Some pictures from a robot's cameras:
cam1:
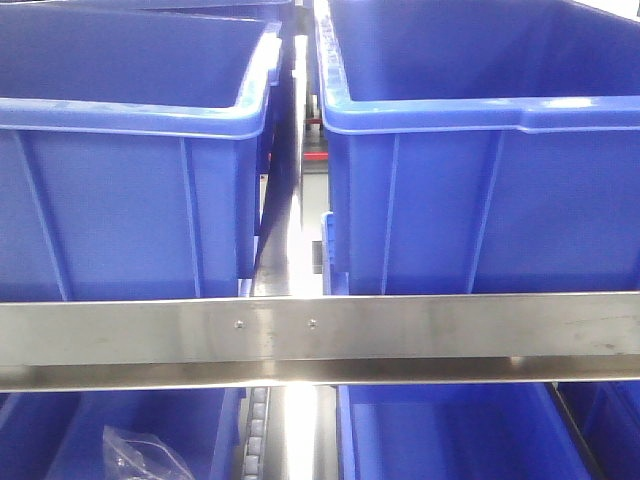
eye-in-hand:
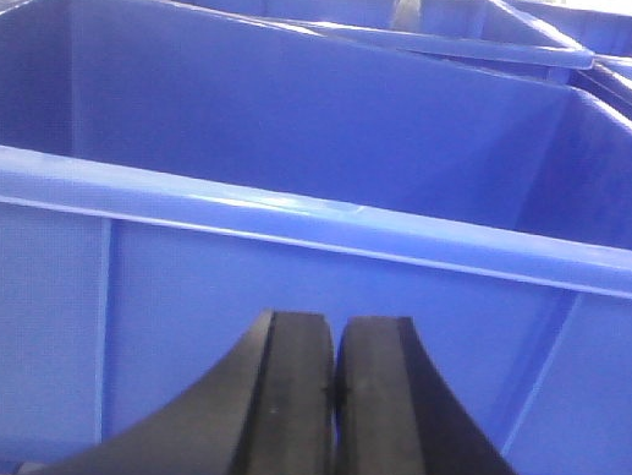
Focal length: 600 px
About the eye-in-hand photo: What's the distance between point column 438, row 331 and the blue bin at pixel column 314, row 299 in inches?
2.5 inches
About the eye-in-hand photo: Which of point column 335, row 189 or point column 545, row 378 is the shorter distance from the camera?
Point column 545, row 378
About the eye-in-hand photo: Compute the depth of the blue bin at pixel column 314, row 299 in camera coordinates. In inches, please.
9.7 inches
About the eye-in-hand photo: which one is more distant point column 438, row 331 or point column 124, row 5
Point column 124, row 5
